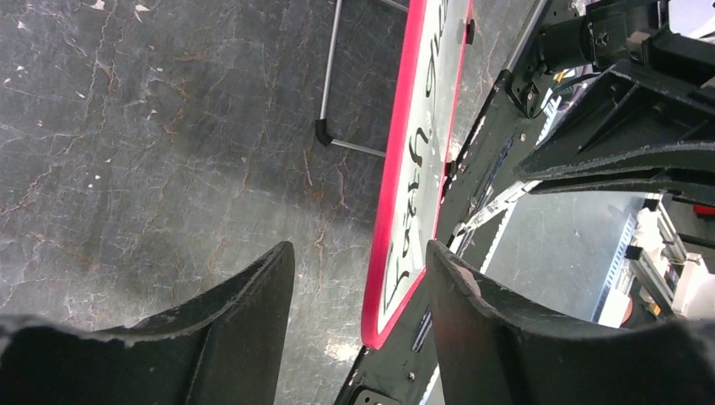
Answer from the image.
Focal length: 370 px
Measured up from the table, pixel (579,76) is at 1.9 cm.
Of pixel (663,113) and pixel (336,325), pixel (663,113) is higher.
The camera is 31.8 cm above the table.
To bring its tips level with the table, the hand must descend 19.4 cm.
